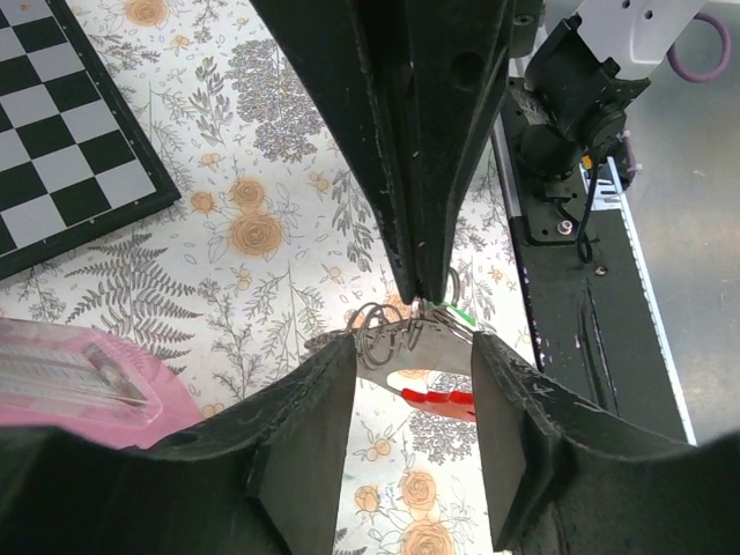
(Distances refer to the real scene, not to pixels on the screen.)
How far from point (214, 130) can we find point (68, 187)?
132 mm

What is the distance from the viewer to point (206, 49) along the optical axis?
520mm

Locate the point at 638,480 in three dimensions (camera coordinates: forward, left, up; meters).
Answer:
(0.039, -0.023, -0.017)

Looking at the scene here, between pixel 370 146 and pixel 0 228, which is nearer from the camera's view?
pixel 370 146

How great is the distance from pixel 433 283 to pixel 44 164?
41.3 cm

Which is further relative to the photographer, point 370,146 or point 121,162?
point 121,162

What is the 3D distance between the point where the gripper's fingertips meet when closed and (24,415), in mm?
191

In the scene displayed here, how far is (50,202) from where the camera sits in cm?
42.1

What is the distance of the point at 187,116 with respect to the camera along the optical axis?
488mm

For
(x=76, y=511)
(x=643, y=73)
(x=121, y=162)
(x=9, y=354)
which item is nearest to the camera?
(x=76, y=511)

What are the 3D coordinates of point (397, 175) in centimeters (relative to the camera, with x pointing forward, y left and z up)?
(12.5, -0.7, 2.6)

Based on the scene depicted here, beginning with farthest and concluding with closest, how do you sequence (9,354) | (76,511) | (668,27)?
1. (668,27)
2. (9,354)
3. (76,511)

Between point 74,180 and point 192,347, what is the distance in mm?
170

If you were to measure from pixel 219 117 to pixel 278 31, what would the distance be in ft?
1.380

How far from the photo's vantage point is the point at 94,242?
1.423 feet

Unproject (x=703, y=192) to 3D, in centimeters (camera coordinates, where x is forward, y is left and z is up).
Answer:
(50.6, -36.3, 9.3)

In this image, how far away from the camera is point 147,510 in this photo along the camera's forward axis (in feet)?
0.141

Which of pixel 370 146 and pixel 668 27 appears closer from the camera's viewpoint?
pixel 370 146

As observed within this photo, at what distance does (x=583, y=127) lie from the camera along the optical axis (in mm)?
396

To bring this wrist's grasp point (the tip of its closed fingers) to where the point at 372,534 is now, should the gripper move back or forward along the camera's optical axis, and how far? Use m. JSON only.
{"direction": "forward", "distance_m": 0.216}

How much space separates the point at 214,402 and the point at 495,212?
0.301 meters

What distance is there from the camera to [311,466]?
0.286 feet

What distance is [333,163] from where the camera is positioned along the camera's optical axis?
48.2 cm

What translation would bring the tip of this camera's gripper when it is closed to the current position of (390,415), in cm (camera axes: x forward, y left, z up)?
(24.8, -0.4, -9.0)

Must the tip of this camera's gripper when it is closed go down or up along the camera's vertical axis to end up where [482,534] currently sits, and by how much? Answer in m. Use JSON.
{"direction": "down", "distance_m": 0.176}

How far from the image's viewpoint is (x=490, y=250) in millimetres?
461

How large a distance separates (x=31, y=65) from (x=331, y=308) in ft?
1.125
